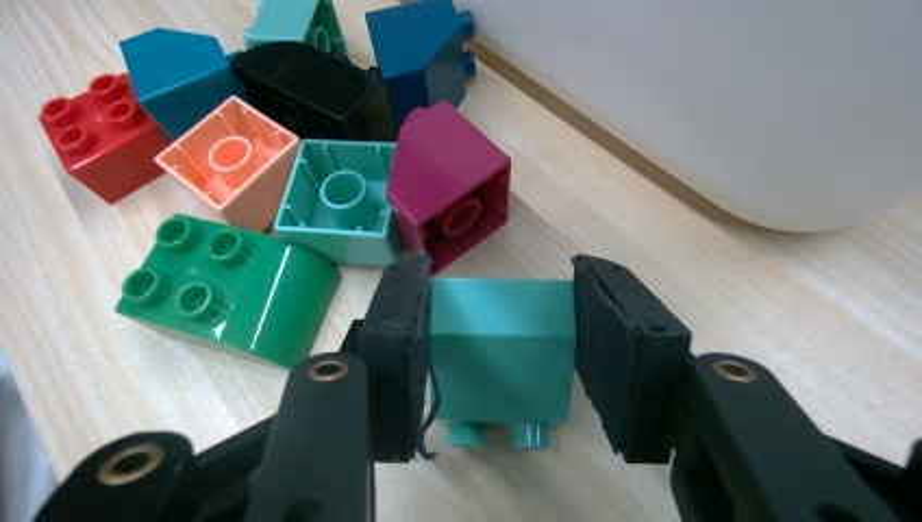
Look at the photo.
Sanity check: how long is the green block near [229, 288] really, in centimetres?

Around 5.0 centimetres.

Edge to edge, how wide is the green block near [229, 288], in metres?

Around 0.030 metres.

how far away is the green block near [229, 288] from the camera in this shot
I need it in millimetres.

Around 124 millimetres.

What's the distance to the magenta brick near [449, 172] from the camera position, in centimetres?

Around 12.1 centimetres.

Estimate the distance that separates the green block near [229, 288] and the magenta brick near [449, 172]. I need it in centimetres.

Around 6.5 centimetres.

